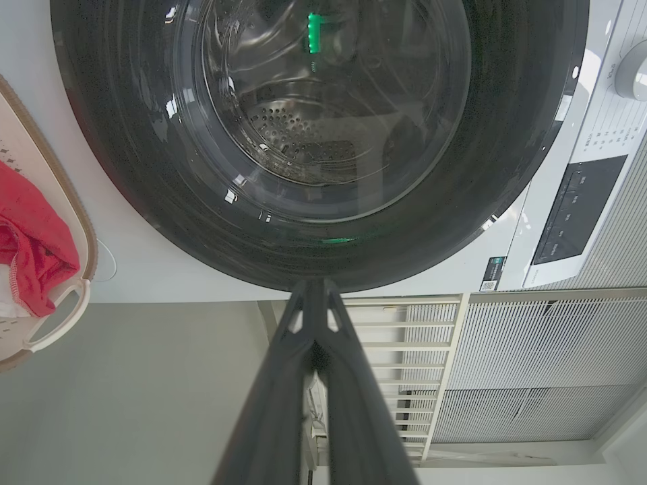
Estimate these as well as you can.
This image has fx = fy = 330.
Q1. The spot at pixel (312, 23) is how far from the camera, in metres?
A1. 0.342 m

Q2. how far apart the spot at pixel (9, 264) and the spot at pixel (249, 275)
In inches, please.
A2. 10.3 in

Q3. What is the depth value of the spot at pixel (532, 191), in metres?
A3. 0.380 m

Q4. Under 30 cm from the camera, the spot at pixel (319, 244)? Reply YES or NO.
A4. NO

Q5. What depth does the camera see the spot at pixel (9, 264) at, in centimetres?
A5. 32.6 cm

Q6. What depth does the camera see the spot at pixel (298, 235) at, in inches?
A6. 18.0 in

